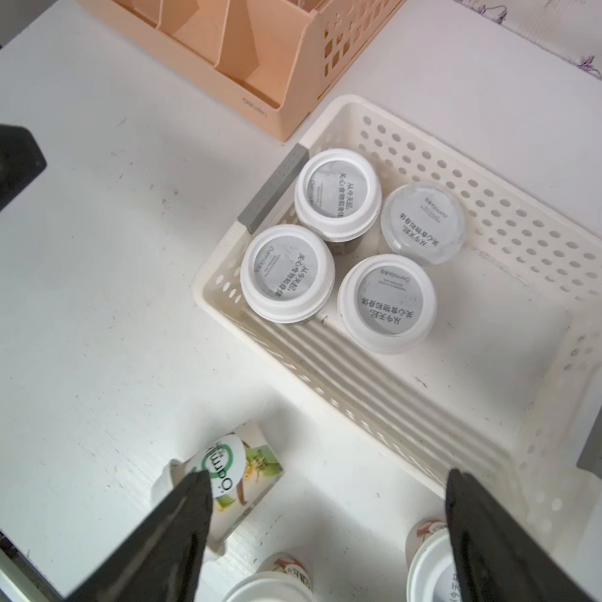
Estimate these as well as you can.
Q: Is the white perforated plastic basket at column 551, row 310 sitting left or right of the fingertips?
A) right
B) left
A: A
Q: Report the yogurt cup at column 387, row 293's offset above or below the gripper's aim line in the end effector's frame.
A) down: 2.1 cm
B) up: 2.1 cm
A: A
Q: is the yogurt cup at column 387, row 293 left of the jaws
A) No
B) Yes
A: A
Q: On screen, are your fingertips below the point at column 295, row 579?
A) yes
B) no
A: B
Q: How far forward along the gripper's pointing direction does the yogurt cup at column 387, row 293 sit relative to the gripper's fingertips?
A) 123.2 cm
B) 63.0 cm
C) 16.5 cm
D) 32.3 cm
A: C
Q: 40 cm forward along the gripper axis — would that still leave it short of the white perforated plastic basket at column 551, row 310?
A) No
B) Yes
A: A
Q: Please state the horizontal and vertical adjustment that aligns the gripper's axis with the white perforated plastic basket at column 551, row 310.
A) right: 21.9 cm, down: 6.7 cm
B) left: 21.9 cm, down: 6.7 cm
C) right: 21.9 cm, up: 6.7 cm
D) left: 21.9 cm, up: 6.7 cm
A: A
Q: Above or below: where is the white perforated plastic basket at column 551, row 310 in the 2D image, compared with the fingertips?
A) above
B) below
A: A
